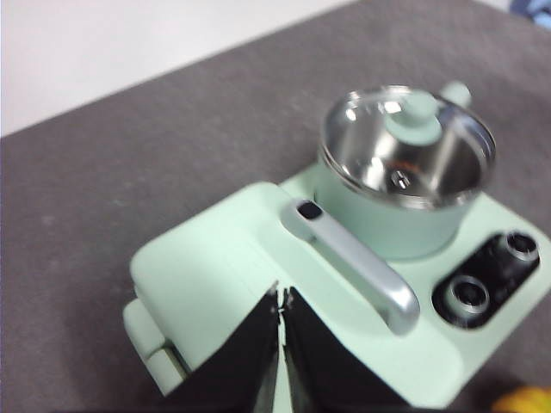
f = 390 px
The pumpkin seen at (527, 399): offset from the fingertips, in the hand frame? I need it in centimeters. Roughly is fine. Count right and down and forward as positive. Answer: (20, 18, 13)
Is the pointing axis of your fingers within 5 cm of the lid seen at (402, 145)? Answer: nope
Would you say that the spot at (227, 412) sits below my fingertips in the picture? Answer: yep
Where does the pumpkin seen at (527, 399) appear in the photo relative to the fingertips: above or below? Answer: below
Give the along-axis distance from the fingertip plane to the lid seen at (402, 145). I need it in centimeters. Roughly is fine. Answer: 27
